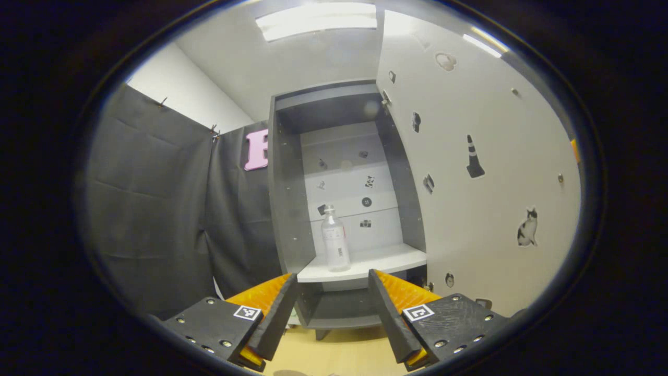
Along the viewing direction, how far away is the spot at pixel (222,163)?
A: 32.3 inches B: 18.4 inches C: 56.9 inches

B: 18.4 inches

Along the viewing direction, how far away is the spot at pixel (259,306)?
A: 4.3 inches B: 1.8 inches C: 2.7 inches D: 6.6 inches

C: 2.7 inches

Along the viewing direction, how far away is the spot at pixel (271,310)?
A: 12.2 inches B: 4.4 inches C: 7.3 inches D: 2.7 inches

D: 2.7 inches

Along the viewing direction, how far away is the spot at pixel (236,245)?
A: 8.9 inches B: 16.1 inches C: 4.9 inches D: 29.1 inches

B: 16.1 inches

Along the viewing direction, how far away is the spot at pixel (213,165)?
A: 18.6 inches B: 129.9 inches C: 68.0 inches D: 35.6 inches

A: 18.6 inches

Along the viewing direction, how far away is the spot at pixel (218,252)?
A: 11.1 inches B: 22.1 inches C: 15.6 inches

C: 15.6 inches

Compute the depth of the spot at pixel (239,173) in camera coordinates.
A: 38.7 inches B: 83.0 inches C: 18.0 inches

C: 18.0 inches

